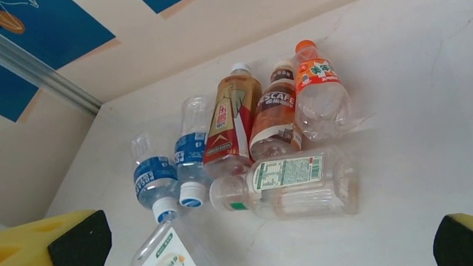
<question>Swiping the blue-labelled bottle @ <197, 108> toward the gripper: right or left, from the camera's view?</question>
<answer>Right.</answer>
<question>If a wipe transition reveals the image starting from the left edge, is the gripper revealed before or after the blue-labelled bottle @ <197, 108>?</question>
<answer>After.</answer>
